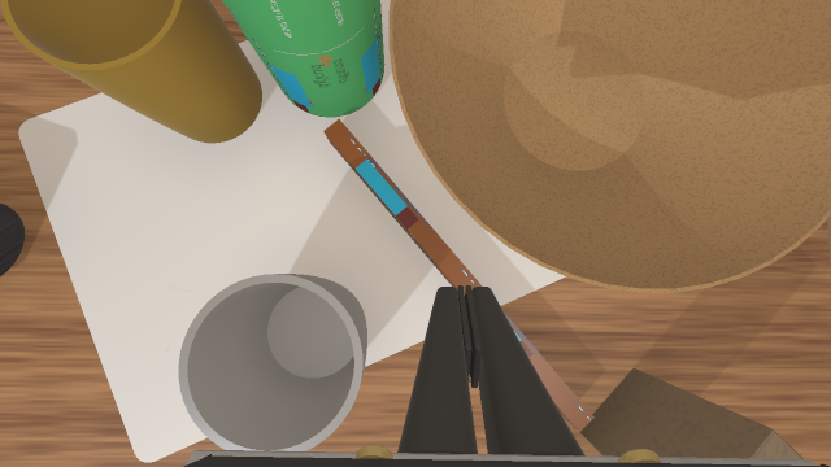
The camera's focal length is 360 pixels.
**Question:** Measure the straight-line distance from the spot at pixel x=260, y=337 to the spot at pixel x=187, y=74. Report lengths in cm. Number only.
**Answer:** 13.2

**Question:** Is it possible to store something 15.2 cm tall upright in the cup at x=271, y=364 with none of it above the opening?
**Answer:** No

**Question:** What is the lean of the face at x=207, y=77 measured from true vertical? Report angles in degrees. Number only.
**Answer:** 1

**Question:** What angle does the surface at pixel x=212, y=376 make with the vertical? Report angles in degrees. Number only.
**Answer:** 2

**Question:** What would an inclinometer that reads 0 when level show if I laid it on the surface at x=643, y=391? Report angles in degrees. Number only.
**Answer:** 90

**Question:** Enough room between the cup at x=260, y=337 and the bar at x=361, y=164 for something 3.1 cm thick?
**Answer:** Yes

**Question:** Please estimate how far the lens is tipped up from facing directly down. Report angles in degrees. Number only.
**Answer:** 6

